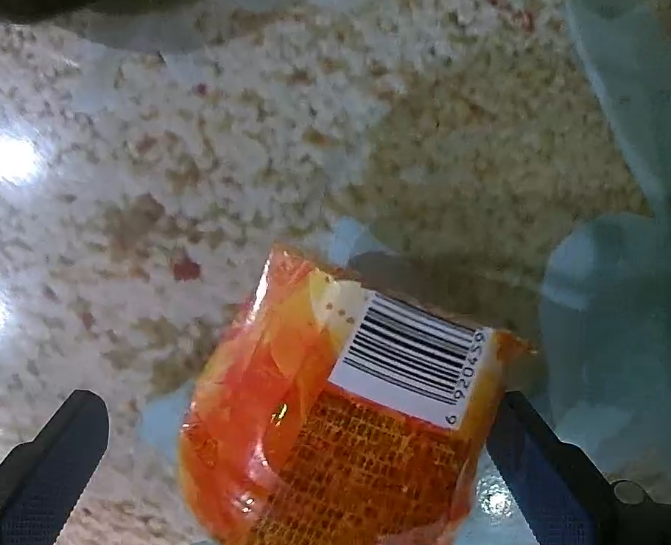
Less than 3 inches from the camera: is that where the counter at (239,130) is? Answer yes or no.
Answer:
No.
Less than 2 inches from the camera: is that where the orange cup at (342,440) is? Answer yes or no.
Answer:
No.
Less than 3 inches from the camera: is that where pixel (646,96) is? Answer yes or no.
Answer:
No.
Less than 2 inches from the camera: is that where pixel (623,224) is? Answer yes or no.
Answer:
No.
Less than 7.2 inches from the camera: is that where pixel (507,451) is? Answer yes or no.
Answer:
Yes.
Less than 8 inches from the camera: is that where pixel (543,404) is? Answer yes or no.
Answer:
Yes.
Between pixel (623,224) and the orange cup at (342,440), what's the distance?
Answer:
The distance is about 4 inches.
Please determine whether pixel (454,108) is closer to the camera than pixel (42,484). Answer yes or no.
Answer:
No.
